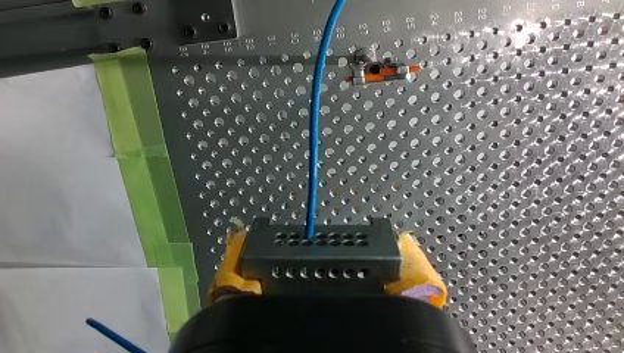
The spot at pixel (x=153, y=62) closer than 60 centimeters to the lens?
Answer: Yes.
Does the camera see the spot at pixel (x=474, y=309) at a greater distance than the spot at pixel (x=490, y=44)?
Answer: Yes.
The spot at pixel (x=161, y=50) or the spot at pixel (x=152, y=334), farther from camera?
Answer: The spot at pixel (x=152, y=334).
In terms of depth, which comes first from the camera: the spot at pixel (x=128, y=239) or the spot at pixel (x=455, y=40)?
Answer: The spot at pixel (x=455, y=40).
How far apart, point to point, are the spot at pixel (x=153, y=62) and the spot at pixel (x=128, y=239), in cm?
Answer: Approx. 18.2 centimeters.
